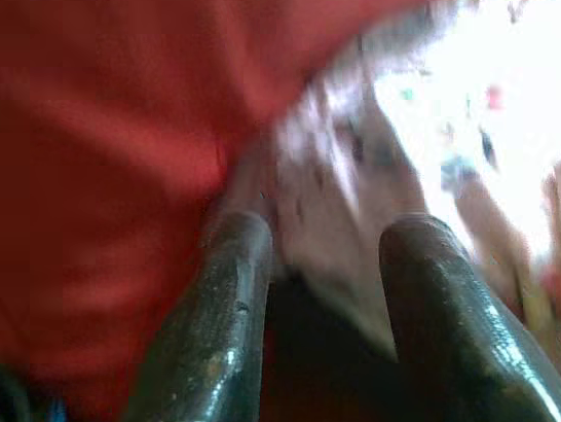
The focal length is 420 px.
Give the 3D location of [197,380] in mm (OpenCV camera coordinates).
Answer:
(-11, 22, 55)

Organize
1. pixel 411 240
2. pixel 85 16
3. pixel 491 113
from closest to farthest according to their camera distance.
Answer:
pixel 411 240 < pixel 85 16 < pixel 491 113

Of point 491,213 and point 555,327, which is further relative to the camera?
point 491,213

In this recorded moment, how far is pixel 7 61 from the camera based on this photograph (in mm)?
201

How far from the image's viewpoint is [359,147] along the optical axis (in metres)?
0.424

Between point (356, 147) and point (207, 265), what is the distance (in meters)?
0.369

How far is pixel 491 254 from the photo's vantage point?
0.340 meters

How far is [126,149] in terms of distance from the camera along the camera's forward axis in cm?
30.0

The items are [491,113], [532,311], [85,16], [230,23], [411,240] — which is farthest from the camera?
[491,113]

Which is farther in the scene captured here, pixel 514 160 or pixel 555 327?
pixel 514 160

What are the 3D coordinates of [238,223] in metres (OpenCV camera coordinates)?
(-0.009, 0.003, 0.095)

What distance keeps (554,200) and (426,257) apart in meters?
0.374

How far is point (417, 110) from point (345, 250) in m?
0.176

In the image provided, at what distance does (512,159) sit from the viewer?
41.6cm

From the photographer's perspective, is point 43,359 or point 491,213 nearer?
point 491,213

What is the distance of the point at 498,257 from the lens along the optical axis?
337mm

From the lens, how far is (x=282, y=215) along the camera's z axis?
44.4 cm

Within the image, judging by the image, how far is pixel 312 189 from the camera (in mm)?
425

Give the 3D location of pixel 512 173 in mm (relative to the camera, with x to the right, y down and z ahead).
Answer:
(228, -37, 397)

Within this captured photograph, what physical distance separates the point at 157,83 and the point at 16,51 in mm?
90

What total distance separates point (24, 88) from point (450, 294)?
23.1 centimetres

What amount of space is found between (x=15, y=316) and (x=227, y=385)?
15.47 inches

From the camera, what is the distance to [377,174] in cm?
39.8
